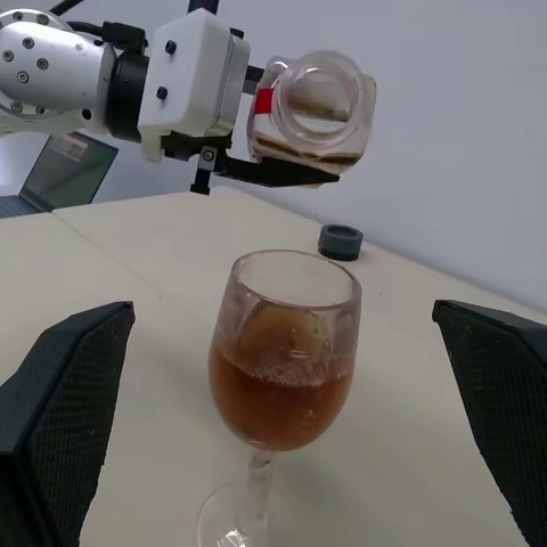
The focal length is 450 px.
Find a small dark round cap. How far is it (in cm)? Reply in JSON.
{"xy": [340, 242], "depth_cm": 63.6}
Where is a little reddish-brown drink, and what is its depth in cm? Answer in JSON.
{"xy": [279, 378], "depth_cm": 18.2}
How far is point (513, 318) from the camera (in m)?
0.084
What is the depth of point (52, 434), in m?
0.063
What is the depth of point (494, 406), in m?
0.081
